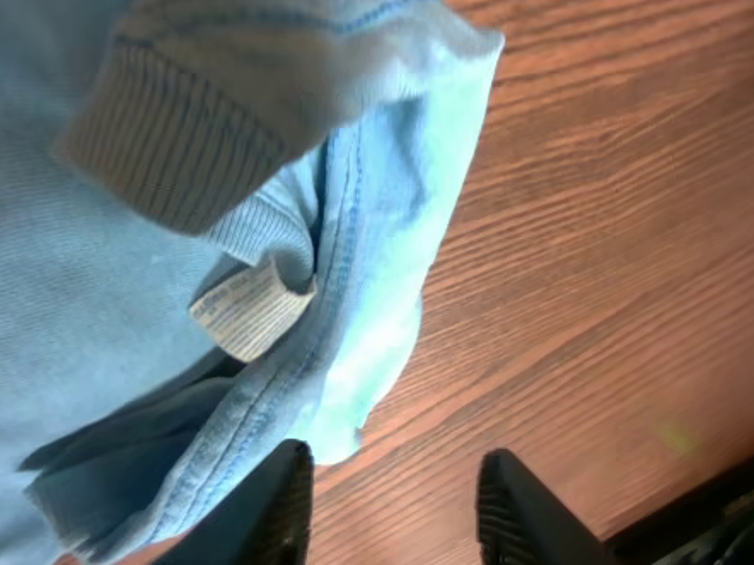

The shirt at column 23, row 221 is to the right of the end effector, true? No
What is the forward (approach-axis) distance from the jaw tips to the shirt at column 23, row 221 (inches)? Roughly 2.5 inches
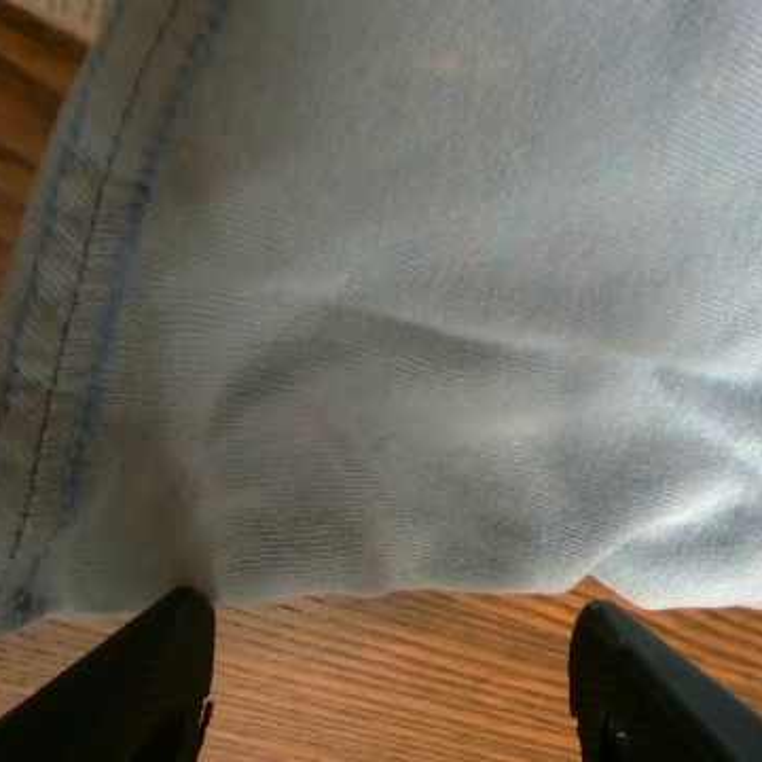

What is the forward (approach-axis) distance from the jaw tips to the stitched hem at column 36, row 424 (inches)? Roughly 0.7 inches
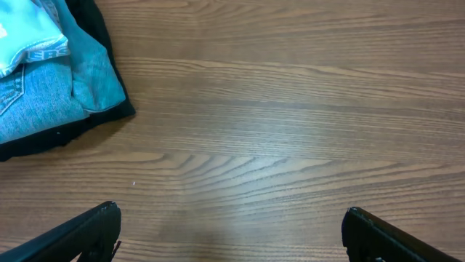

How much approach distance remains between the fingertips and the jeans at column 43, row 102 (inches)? Roughly 6.0 inches
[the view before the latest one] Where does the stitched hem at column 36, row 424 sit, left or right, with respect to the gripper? Left
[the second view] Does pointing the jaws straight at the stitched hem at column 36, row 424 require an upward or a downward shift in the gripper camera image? Up
